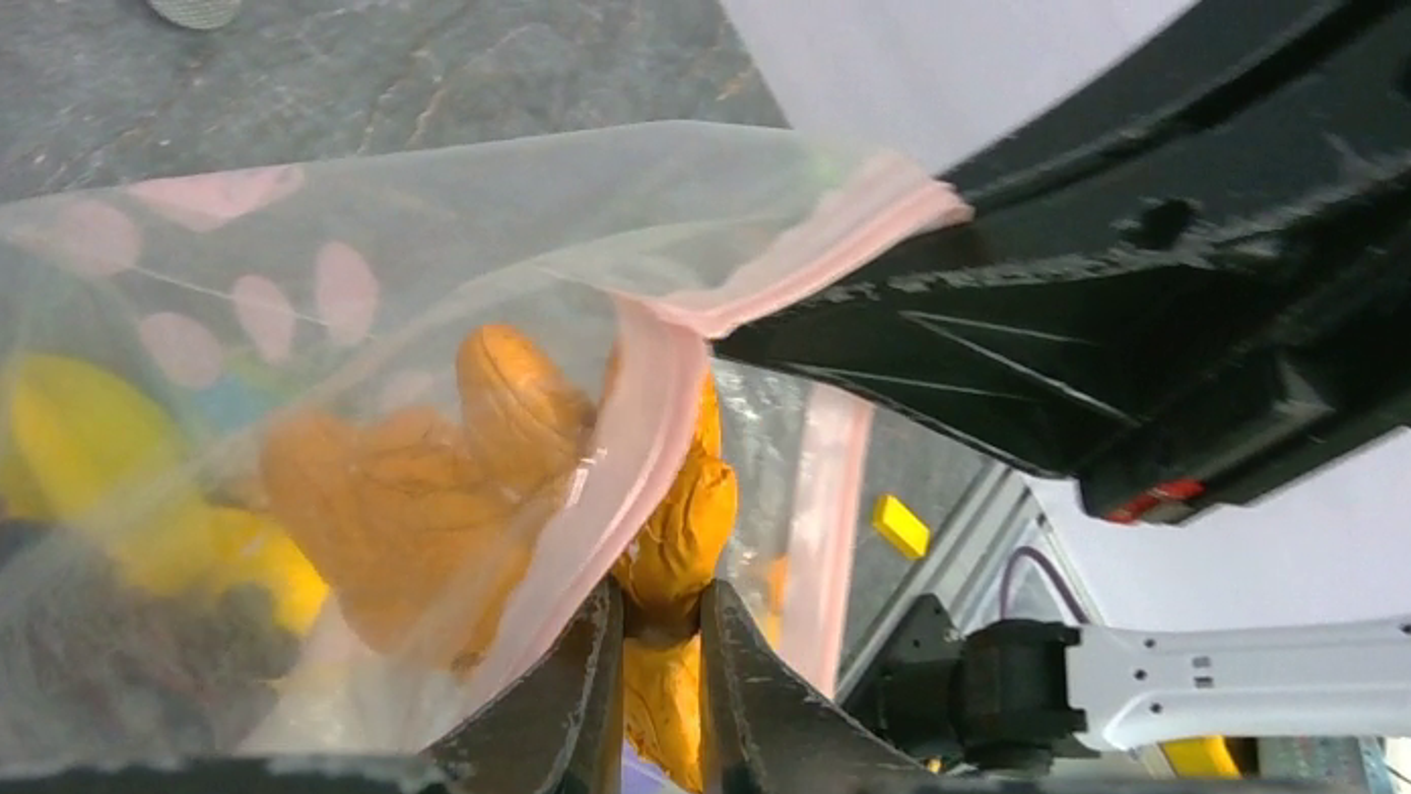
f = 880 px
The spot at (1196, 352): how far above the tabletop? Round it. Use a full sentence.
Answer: Relative to the tabletop, the height of the spot at (1196, 352) is 35 cm.
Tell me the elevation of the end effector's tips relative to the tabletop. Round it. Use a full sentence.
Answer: The fingertips are 28 cm off the tabletop.
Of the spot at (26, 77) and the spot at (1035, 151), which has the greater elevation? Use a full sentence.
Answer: The one that's higher is the spot at (1035, 151).
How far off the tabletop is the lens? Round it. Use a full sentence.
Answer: The camera is 40 cm above the tabletop.
